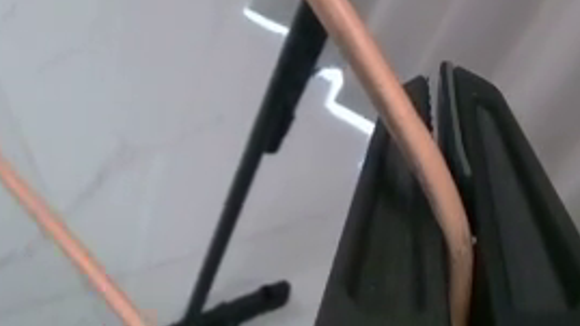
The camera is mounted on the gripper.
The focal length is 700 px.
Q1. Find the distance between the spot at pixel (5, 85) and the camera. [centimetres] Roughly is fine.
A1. 149 cm, roughly.

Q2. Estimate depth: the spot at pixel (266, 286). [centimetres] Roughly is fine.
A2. About 132 cm.

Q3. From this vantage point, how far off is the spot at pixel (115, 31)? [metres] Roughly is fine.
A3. 1.67 m, roughly.

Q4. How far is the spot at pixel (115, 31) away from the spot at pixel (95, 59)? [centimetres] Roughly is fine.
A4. Approximately 11 cm.

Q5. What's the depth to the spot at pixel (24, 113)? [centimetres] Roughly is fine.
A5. 146 cm.

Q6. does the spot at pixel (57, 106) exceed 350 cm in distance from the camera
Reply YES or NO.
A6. NO

